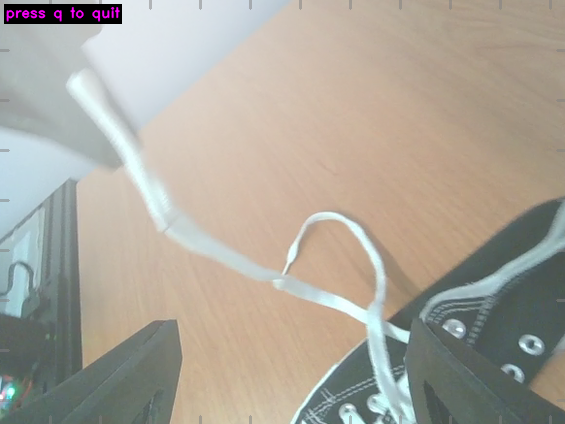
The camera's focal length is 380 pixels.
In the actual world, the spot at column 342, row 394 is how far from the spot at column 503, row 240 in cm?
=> Roughly 12.8cm.
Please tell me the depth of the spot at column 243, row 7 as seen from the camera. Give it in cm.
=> Roughly 56.8cm.
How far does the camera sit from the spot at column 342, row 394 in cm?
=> Roughly 22.2cm.
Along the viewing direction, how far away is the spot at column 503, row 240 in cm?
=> Roughly 21.3cm.
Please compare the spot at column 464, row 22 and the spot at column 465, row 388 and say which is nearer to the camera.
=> The spot at column 465, row 388.
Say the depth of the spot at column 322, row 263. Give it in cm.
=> Roughly 30.6cm.
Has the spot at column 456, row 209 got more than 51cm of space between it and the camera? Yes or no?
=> No.
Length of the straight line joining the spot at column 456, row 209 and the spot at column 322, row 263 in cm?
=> Roughly 10.9cm.
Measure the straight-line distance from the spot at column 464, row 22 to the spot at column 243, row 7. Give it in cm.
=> Roughly 34.3cm.
